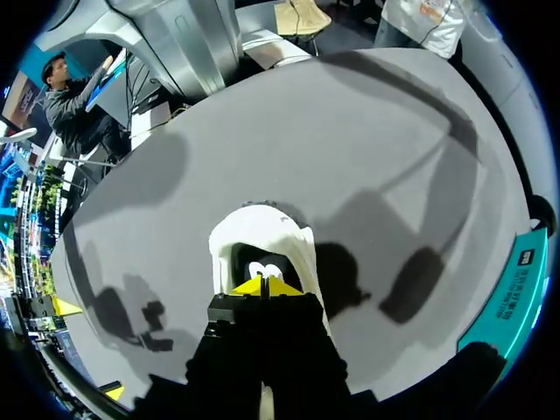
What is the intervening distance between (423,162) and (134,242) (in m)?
0.47

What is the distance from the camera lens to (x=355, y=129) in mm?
230

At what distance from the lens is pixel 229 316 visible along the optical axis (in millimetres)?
71

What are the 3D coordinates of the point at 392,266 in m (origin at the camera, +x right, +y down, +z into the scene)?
(0.146, 0.070, 0.188)

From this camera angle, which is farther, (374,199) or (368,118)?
(368,118)

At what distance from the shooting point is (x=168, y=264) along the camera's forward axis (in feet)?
0.72

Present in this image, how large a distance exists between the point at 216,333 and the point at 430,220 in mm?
277

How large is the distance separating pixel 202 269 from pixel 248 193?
113mm

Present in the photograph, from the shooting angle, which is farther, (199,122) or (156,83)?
(156,83)

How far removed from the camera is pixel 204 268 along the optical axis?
213 millimetres

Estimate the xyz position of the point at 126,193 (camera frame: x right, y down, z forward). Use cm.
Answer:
(-26.5, -2.8, 25.4)

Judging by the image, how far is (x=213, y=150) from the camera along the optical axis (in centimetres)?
24.7

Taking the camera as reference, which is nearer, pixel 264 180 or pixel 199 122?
pixel 264 180

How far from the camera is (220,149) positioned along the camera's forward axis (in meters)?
0.25

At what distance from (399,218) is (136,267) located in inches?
15.23

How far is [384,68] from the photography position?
253 mm

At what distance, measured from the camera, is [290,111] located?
246mm

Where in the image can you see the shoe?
(262,232)
